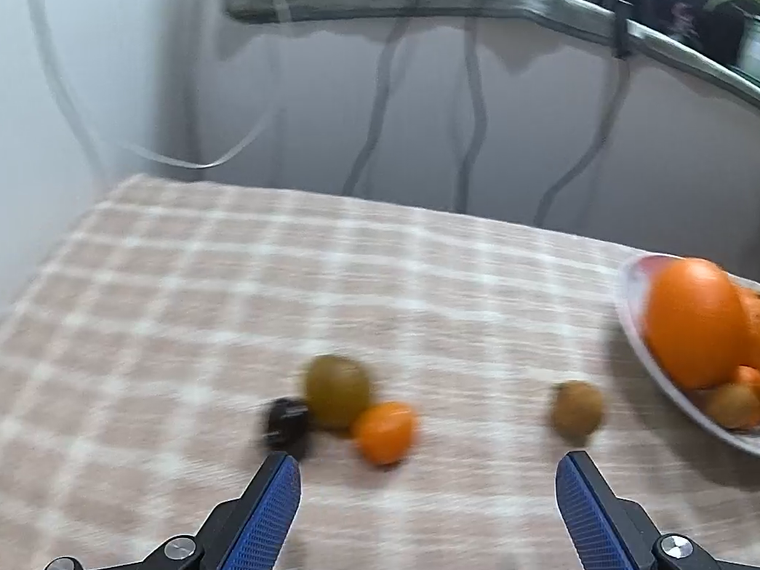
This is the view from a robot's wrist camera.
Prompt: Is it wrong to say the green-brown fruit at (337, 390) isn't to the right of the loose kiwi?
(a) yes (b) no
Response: b

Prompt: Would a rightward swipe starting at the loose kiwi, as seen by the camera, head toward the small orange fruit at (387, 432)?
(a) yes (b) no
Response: b

